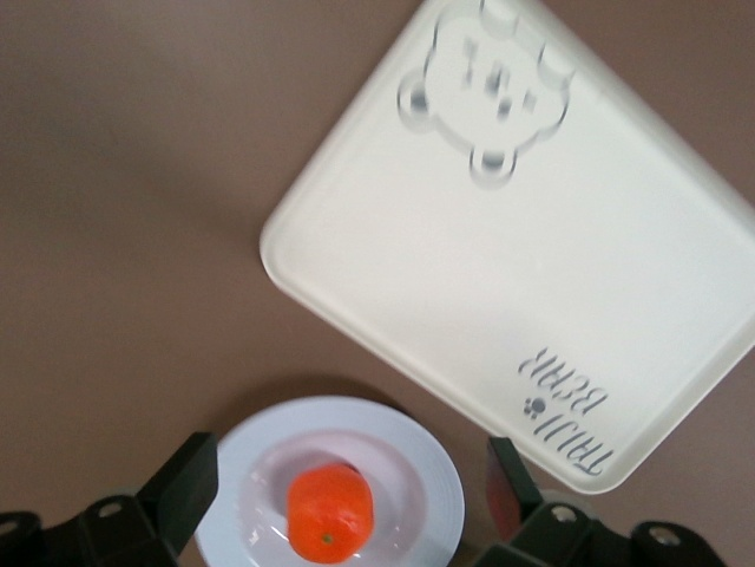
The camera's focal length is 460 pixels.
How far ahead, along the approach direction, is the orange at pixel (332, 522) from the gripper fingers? I'd say 17.3 cm.
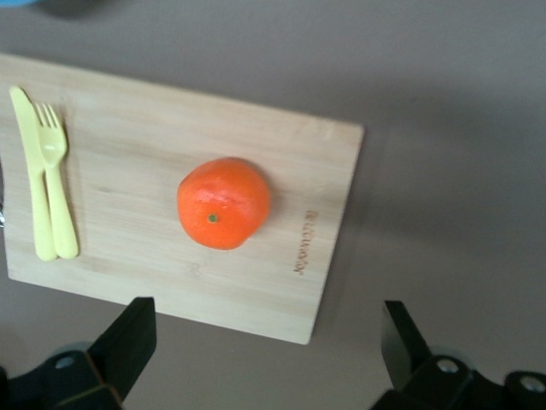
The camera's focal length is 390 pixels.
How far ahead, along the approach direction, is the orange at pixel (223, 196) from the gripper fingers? I'd say 13.4 cm.
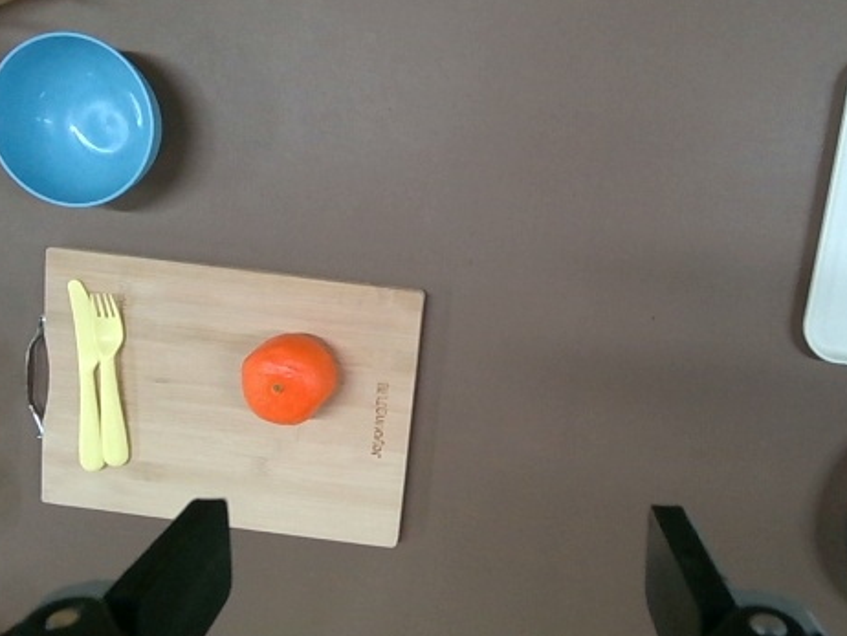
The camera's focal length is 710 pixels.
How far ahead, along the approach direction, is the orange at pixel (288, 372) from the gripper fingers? I'd say 39.5 cm.
